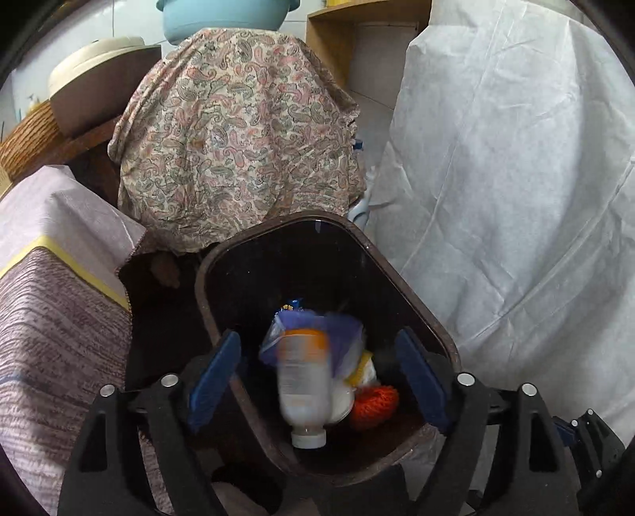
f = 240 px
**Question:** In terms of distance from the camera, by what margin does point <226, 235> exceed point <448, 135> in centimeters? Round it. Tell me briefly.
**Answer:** 35 cm, approximately.

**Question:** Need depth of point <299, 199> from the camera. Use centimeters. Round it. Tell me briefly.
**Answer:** It's 57 cm away.

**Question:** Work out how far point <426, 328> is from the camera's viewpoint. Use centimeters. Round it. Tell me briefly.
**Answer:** About 24 cm.

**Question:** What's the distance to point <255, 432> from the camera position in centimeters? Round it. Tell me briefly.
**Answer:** Depth: 16 cm.

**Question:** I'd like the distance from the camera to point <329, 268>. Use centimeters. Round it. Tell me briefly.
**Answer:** Its depth is about 38 cm.

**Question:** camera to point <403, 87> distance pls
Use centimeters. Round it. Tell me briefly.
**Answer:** 27 cm.

